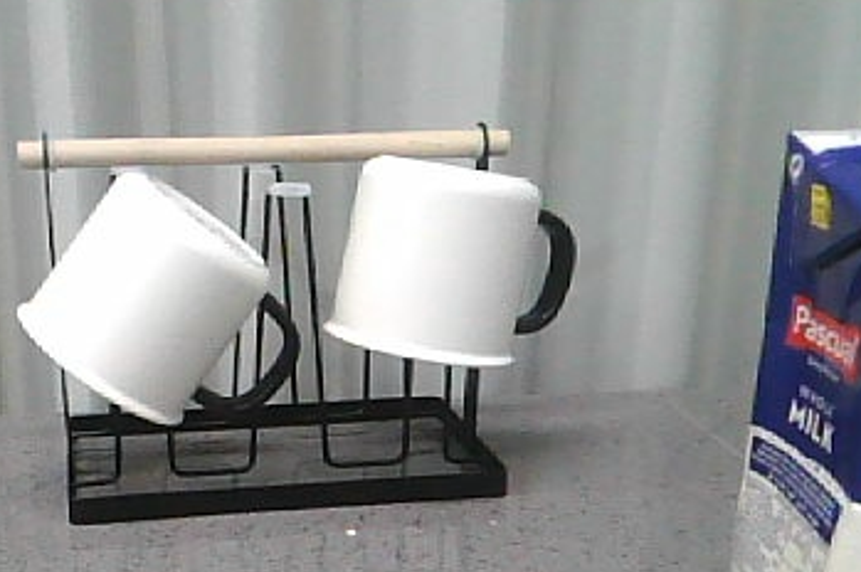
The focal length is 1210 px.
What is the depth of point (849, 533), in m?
0.35
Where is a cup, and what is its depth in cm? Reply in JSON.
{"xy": [437, 262], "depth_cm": 55.3}
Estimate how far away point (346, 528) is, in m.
0.60
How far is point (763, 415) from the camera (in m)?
0.41
